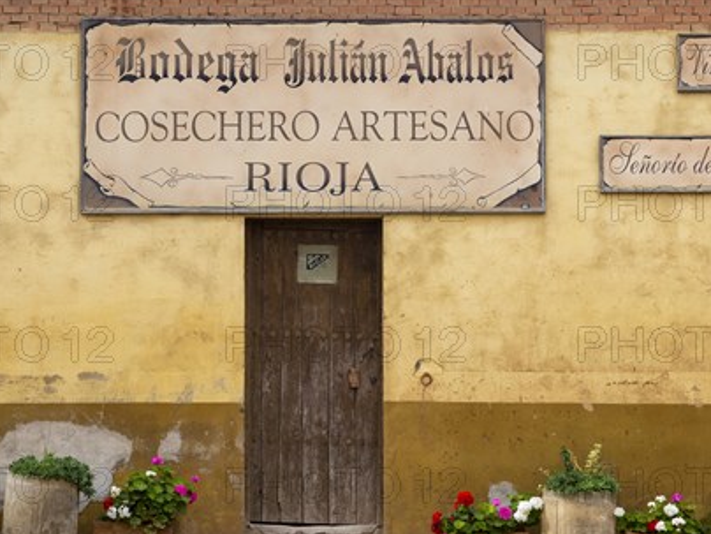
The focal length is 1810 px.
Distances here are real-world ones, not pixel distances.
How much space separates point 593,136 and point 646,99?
47cm

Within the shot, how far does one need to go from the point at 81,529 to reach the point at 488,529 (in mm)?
2899

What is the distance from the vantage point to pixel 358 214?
13010 mm

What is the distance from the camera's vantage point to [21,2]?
13125 mm

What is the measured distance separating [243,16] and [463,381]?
10.1 ft

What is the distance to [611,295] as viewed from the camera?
13.0 meters

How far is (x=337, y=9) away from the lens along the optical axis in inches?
516

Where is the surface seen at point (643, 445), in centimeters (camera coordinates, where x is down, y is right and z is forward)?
(127, 206, 1295)

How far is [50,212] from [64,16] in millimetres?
1413

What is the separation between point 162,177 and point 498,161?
2.41 m

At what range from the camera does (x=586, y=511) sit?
40.8ft

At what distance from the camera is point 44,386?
13.1 meters

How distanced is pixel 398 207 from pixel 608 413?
82.9 inches

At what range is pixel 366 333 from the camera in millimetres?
13284

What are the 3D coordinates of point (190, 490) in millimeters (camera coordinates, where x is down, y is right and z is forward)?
(1585, -1166, 12894)

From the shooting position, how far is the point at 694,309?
13.0 m

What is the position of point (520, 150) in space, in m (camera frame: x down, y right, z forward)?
(-0.83, 1.18, 12.99)

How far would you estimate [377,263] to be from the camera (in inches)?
523
